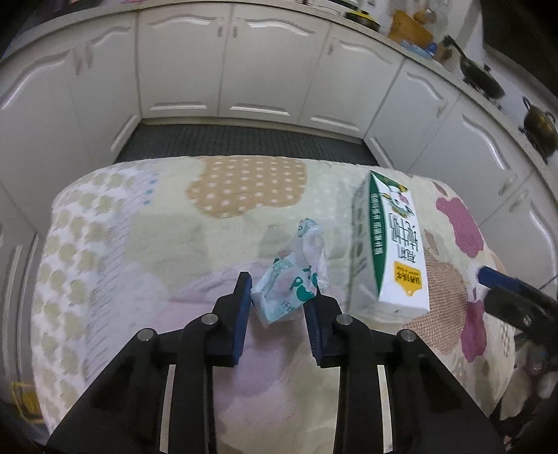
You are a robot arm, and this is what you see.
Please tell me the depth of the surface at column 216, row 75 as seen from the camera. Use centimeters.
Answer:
The camera is 83.7 centimeters from the surface at column 216, row 75.
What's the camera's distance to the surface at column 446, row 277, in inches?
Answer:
Around 7.1 inches.
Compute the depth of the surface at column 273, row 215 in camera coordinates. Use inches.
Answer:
The surface at column 273, row 215 sits about 6.8 inches away.
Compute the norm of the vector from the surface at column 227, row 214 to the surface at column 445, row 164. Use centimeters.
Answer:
Roughly 95.6 centimeters in a straight line.
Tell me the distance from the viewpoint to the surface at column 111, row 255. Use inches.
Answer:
Its depth is about 4.8 inches.
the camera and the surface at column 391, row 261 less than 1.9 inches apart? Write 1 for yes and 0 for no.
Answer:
0
